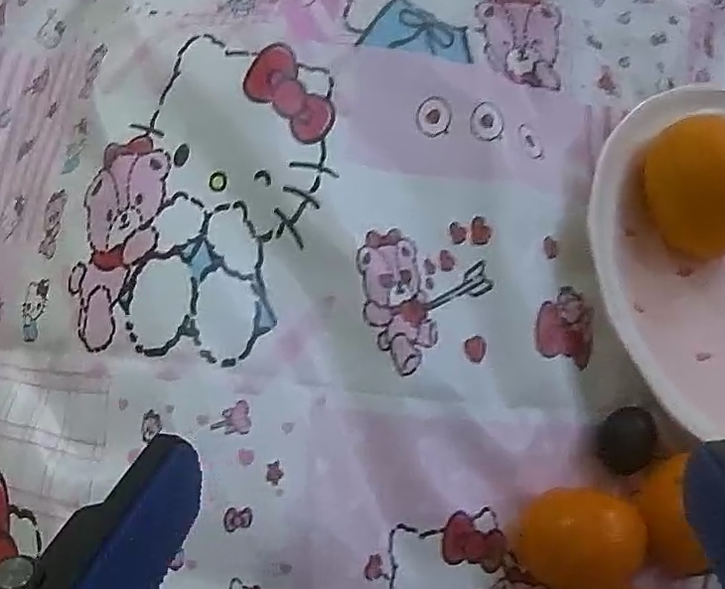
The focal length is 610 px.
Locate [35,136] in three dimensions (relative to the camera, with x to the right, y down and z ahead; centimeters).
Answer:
(-15.9, -7.3, 25.7)

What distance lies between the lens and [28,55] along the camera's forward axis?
0.266 metres

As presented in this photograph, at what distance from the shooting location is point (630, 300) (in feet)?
0.748

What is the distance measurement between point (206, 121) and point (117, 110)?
0.041 metres

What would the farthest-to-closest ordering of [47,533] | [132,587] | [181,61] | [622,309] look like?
[181,61], [622,309], [47,533], [132,587]

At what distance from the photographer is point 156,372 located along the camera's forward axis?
195 mm

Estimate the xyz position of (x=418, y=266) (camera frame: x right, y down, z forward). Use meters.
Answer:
(0.021, -0.010, 0.225)

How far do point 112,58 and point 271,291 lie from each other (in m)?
0.132

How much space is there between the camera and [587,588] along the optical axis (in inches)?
6.78

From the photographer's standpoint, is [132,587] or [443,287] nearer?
[132,587]

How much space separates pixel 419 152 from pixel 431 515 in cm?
13.8

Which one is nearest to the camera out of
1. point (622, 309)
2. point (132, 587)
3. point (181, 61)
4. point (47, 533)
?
point (132, 587)

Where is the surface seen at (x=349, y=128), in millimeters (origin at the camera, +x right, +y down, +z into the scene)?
(-6, -66, 238)

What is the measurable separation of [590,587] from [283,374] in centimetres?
12.4

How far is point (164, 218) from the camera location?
8.51 inches

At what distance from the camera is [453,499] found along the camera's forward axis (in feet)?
0.657

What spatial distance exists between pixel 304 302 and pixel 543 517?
4.31 inches

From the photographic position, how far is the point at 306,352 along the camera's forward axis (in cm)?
21.0

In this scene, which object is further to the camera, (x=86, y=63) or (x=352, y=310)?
(x=86, y=63)

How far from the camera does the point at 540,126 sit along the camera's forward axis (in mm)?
257

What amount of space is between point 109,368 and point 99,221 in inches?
2.24

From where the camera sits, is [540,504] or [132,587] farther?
[540,504]

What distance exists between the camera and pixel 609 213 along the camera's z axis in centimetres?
23.4
